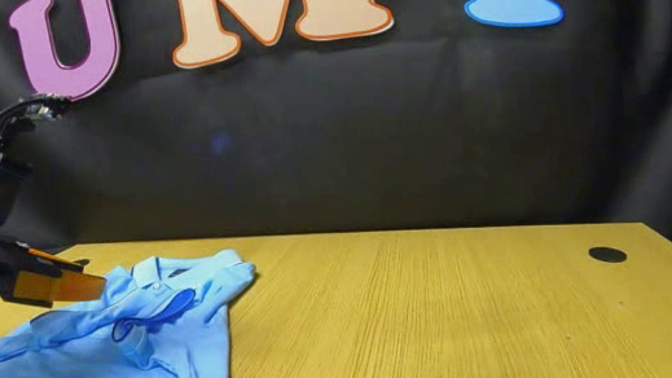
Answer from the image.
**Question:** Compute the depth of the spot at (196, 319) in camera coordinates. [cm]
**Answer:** 36.6 centimetres

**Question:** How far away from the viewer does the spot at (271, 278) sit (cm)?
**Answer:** 49.1 centimetres

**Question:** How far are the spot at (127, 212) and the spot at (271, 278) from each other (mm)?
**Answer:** 394 millimetres

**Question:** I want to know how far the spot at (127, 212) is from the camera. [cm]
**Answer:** 71.5 centimetres

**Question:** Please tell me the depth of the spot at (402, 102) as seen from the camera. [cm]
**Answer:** 60.1 centimetres

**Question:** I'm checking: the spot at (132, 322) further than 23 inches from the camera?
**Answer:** no

